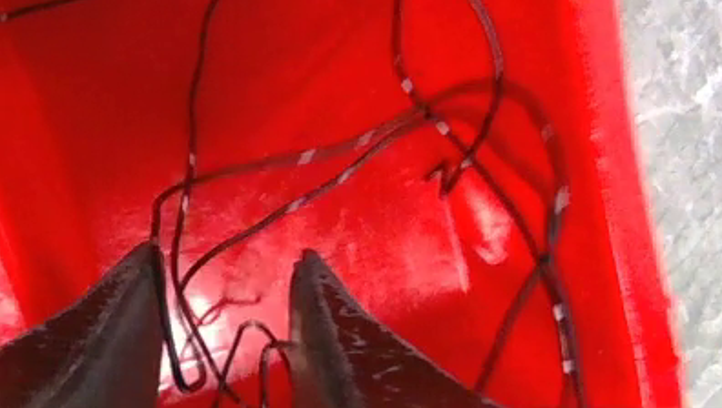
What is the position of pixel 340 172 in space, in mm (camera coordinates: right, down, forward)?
(-6, -9, 212)

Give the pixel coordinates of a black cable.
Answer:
[194,91]

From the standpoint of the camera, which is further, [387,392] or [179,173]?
[179,173]

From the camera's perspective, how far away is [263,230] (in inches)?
8.23

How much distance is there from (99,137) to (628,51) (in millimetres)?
153

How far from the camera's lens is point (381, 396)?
8.1cm

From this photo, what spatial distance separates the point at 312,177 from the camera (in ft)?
0.69

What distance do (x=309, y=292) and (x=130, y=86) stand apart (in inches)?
3.80

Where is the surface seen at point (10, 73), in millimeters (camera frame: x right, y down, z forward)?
(-81, -30, 171)

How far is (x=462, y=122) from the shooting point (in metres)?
0.21

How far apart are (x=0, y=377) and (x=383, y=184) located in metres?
0.14

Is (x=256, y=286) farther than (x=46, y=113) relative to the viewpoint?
Yes

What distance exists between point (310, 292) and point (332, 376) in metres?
0.03

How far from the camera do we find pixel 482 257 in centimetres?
22.3

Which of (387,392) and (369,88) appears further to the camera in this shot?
(369,88)

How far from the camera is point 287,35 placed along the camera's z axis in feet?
0.65

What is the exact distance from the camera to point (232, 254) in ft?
0.68

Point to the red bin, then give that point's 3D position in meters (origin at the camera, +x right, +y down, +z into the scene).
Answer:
(593, 0), at (0.040, -0.035, 0.141)

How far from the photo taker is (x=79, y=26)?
18.1 cm
